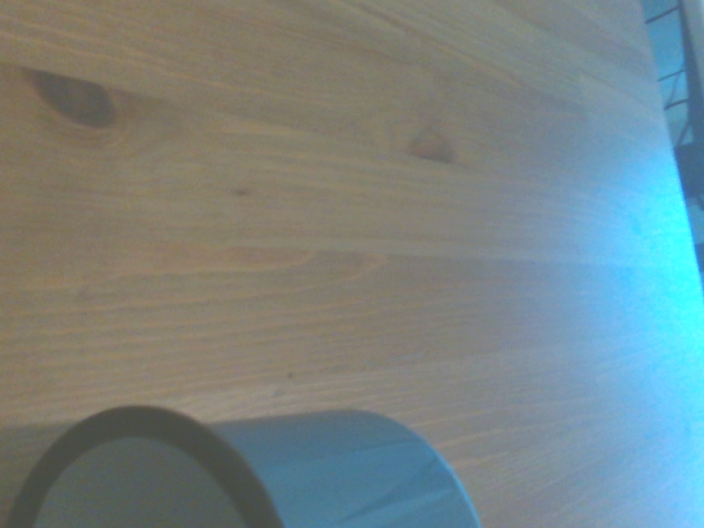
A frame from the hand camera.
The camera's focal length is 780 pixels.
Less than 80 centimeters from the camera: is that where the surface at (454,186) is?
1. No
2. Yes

2. Yes

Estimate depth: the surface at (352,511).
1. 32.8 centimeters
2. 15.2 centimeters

2. 15.2 centimeters

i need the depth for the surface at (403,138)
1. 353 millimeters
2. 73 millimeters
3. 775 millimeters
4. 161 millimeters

1. 353 millimeters

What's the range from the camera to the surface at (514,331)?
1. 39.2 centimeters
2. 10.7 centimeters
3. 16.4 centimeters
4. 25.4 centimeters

1. 39.2 centimeters

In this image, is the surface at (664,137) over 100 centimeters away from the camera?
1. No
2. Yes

1. No

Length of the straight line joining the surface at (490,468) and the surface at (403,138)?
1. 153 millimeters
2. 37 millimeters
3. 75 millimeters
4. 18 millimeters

1. 153 millimeters

